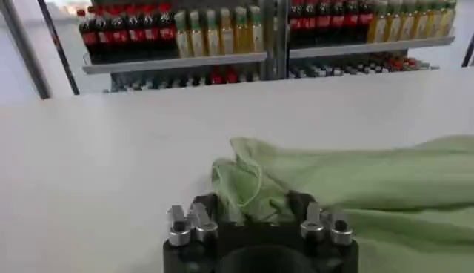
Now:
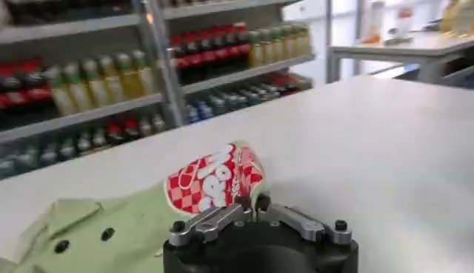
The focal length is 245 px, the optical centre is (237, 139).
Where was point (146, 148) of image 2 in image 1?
[268, 89]
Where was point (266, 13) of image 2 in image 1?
out of view
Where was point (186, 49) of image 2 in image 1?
[303, 10]
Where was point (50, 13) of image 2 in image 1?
out of view
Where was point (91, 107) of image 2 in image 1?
[203, 55]
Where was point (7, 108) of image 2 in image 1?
[142, 42]
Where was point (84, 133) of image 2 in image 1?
[190, 78]
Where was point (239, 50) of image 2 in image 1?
[359, 20]
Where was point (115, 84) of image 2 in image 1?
[227, 36]
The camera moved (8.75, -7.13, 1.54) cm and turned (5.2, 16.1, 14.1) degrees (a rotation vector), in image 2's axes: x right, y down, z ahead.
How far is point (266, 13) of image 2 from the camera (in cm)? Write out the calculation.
In image 1: out of view, so can't triangulate
Estimated depth: about 166.6 cm
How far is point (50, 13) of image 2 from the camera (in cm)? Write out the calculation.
In image 1: out of view, so can't triangulate
Estimated depth: about 98.0 cm
